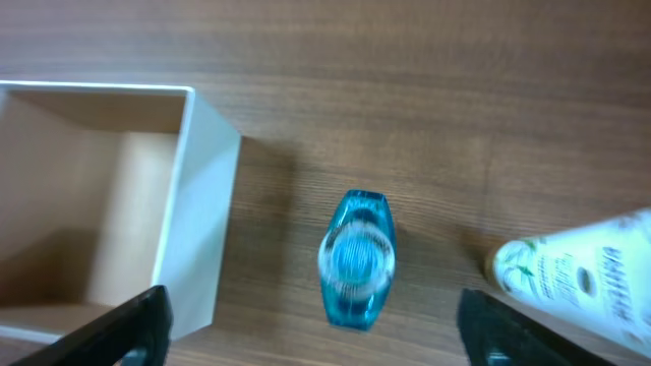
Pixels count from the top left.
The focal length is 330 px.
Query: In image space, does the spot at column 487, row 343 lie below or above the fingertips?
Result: Below.
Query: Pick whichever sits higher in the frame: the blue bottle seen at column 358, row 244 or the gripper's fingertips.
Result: The blue bottle seen at column 358, row 244.
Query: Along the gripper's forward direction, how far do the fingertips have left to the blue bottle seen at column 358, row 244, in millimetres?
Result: 39
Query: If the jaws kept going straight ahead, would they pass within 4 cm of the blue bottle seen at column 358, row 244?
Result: Yes.
